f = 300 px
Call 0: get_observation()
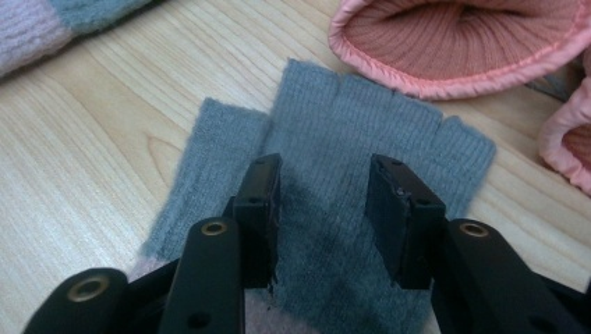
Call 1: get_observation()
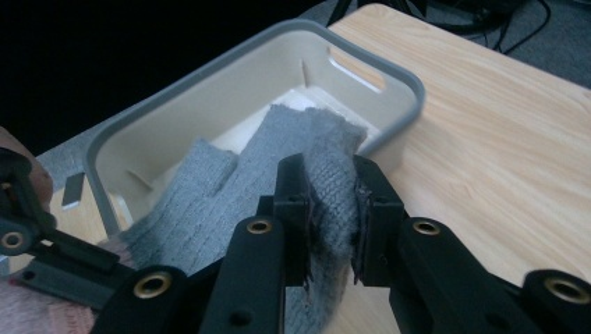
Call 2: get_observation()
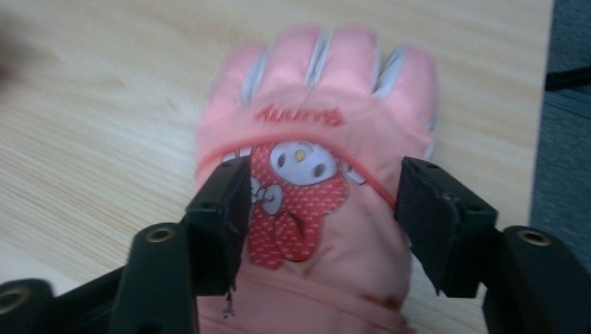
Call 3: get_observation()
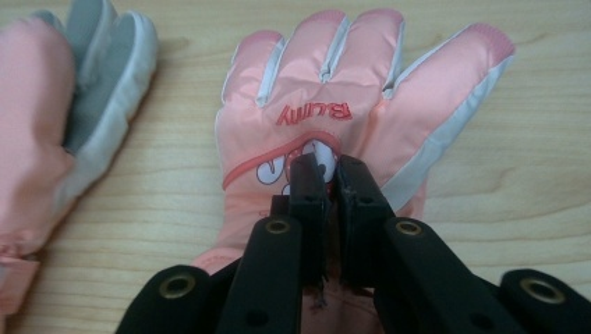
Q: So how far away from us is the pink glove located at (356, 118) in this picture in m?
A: 0.104 m
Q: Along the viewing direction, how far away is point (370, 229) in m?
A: 0.078 m
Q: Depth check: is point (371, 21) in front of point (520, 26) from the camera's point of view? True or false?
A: true
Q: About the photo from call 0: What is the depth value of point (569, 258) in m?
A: 0.108 m
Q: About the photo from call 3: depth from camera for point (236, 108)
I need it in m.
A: 0.123 m
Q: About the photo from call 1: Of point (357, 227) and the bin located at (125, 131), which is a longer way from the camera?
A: the bin located at (125, 131)
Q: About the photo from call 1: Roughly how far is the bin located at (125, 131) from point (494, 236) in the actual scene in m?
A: 0.349 m
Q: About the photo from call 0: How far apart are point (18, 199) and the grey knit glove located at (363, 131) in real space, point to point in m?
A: 0.135 m
